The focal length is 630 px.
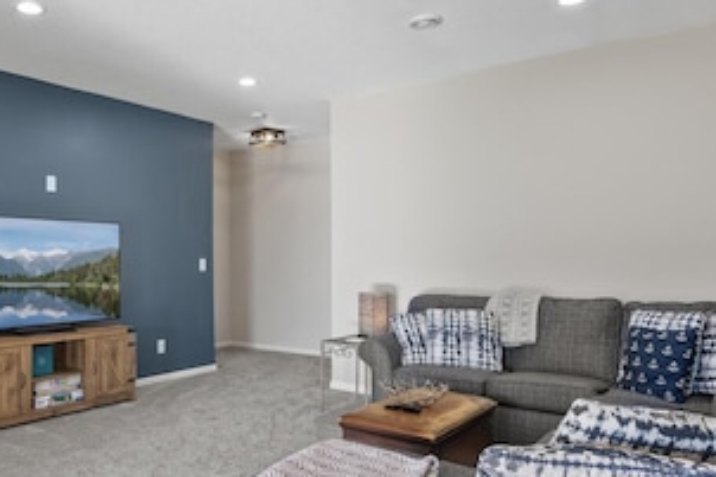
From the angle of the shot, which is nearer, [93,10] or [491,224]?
[93,10]

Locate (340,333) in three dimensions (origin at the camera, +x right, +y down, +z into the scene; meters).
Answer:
(-0.20, 0.84, 5.59)

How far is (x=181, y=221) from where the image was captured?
19.5 feet

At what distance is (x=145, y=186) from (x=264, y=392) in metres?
2.15

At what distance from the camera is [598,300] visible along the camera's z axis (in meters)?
4.41

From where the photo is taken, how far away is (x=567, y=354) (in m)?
4.24

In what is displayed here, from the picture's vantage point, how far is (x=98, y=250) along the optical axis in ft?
15.3

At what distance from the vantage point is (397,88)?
17.5ft

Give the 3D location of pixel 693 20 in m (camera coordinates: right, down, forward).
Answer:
(1.87, -1.26, 4.32)

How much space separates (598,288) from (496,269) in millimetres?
653

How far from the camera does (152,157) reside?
18.5ft

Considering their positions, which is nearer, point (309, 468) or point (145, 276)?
point (309, 468)

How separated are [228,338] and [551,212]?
4.60 meters

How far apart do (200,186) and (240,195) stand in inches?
69.4

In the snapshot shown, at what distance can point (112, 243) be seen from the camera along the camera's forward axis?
4805 millimetres

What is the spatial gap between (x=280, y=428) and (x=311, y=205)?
378 centimetres

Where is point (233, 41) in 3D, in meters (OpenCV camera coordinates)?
(-0.81, -1.23, 3.94)

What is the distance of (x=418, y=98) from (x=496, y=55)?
0.73 metres

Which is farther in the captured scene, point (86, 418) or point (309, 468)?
point (86, 418)

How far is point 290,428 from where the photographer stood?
4.17 metres

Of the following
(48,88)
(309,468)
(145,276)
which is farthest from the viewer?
(145,276)

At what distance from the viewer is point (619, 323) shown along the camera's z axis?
169 inches

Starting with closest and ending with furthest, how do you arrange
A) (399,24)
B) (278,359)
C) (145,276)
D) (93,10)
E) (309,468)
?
(309,468) → (93,10) → (399,24) → (145,276) → (278,359)
